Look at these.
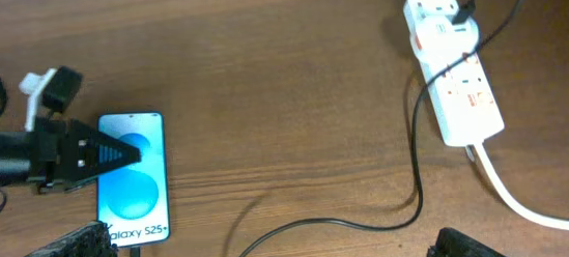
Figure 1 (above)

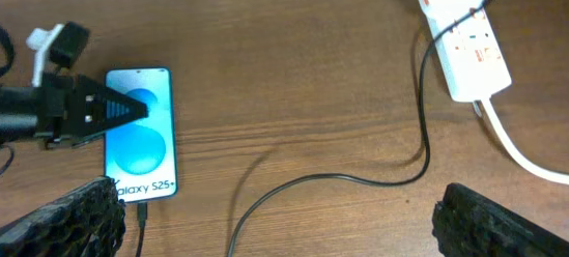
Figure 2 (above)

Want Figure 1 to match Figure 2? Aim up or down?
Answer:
down
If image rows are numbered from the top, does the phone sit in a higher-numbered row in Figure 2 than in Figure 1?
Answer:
no
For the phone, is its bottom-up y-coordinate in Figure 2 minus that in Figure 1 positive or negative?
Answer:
positive
